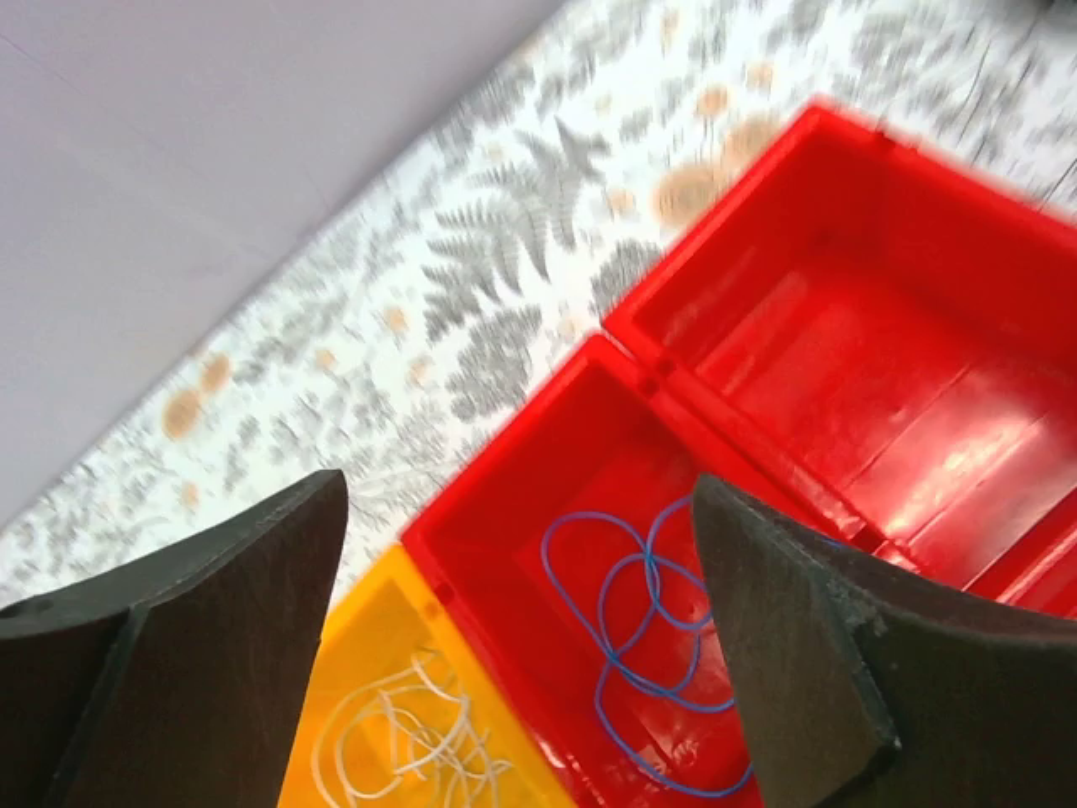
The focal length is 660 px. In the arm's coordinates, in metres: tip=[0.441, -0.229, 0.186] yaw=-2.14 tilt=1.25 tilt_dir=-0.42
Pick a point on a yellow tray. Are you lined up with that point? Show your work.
Yellow tray: pixel (391, 618)
Spot straight below the gripper: (683, 567)
Offset right in the image ~ -0.121 m
Offset up in the image ~ -0.023 m
Image right, in the arm's axes = (cos(yaw), sin(yaw)) = (cos(-2.14), sin(-2.14)) = (-0.539, -0.842)
Image up, in the arm's axes = (-sin(yaw), cos(yaw)) = (0.842, -0.539)
Move = offset right * image right + offset up * image up = -0.121 * (-0.539, -0.842) + (-0.023) * (0.842, -0.539) = (0.046, 0.114) m
Target = tip + move = (0.441, -0.229) + (0.046, 0.114) = (0.487, -0.115) m
Length of the move = sqrt(0.046**2 + 0.114**2) = 0.123 m
Lined up (within 0.02 m)? 0.123 >= 0.02, so no
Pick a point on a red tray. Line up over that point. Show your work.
Red tray: pixel (850, 345)
Spot straight below the gripper: (683, 567)
Offset right in the image ~ 0.082 m
Offset up in the image ~ 0.091 m
Image right, in the arm's axes = (cos(yaw), sin(yaw)) = (cos(-2.14), sin(-2.14)) = (-0.539, -0.842)
Image up, in the arm's axes = (-sin(yaw), cos(yaw)) = (0.842, -0.539)
Move = offset right * image right + offset up * image up = 0.082 * (-0.539, -0.842) + 0.091 * (0.842, -0.539) = (0.032, -0.118) m
Target = tip + move = (0.441, -0.229) + (0.032, -0.118) = (0.473, -0.347) m
Length of the move = sqrt(0.032**2 + (-0.118)**2) = 0.122 m
Lined up to begin with (within 0.02 m)? 0.122 >= 0.02, so no
